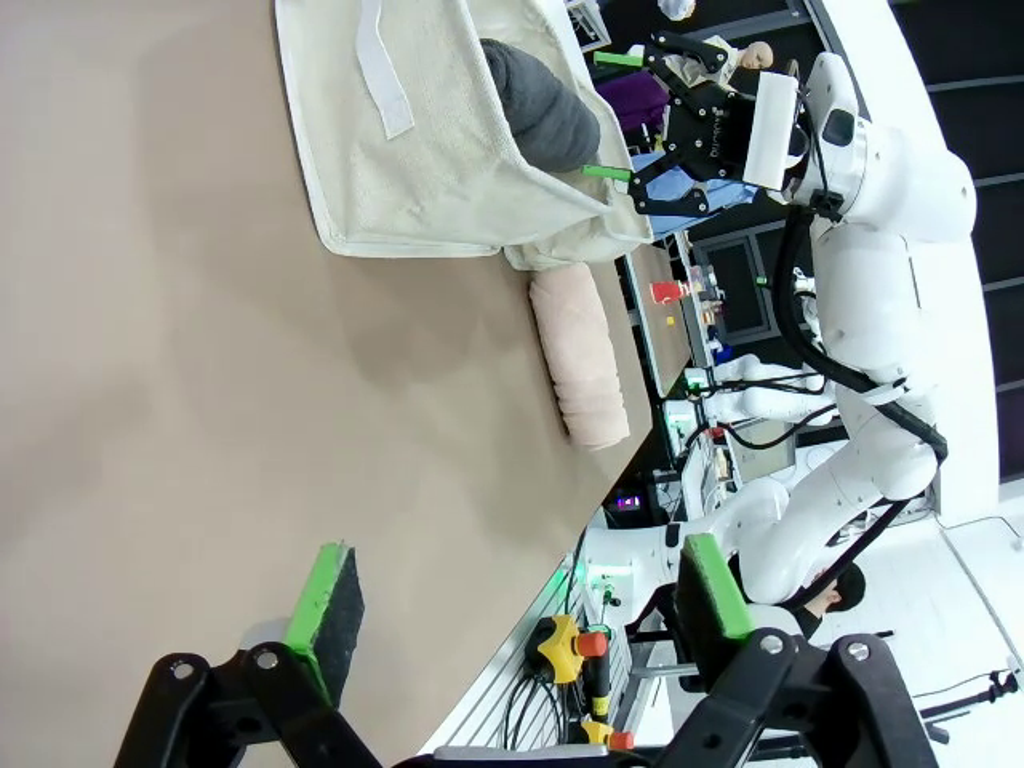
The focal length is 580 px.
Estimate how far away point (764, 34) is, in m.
3.763
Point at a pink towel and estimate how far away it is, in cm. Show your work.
Position in the image: (580, 362)
Endpoints: (558, 268), (602, 449)
Span in pixels = sqrt((602 - 558)**2 + (449 - 268)**2) = 186 px
Actual span ~ 20.9 cm
Depth = focal length * actual span / span in pixels = 580 * 20.9 / 186 = 65.2 cm
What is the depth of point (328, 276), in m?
0.348
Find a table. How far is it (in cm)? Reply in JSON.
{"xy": [159, 399], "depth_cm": 22.4}
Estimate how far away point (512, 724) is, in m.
0.697
